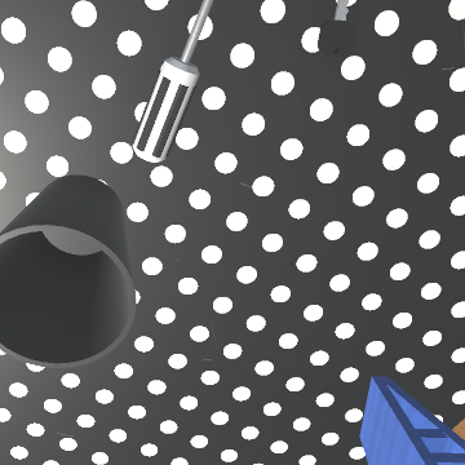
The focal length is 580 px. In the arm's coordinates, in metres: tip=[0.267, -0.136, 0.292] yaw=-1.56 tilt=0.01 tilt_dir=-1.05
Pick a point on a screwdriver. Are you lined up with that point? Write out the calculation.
Screwdriver: at (169, 98)
Where the gripper would land: (168, 92)
Gap right in the picture ≈ 0.001 m
Gap up in the picture ≈ -0.004 m
Picture right, in the arm's axes = (cos(yaw), sin(yaw)) = (cos(-1.56), sin(-1.56)) = (0.011, -1.000)
Picture up, in the arm's axes = (-sin(yaw), cos(yaw)) = (1.000, 0.011)
Move = gap right * picture right + gap up * picture up = 0.001 * (0.011, -1.000) + (-0.004) * (1.000, 0.011) = (-0.004, -0.001) m
Target = tip + move = (0.267, -0.136) + (-0.004, -0.001) = (0.263, -0.137) m
Distance to move = sqrt((-0.004)^2 + (-0.001)^2) = 0.004 m
Lined up (within 0.02 m)? 0.004 < 0.02, so yes
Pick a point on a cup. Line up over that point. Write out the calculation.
Cup: at (57, 278)
Where the gripper would land: (168, 92)
Gap right in the picture ≈ -0.066 m
Gap up in the picture ≈ -0.108 m
Picture right, in the arm's axes = (cos(yaw), sin(yaw)) = (cos(-1.56), sin(-1.56)) = (0.011, -1.000)
Picture up, in the arm's axes = (-sin(yaw), cos(yaw)) = (1.000, 0.011)
Move = gap right * picture right + gap up * picture up = -0.066 * (0.011, -1.000) + (-0.108) * (1.000, 0.011) = (-0.109, 0.065) m
Target = tip + move = (0.267, -0.136) + (-0.109, 0.065) = (0.158, -0.071) m
Distance to move = sqrt((-0.109)^2 + 0.065^2) = 0.127 m
Lined up before moving (within 0.02 m)? 0.127 >= 0.02, so no
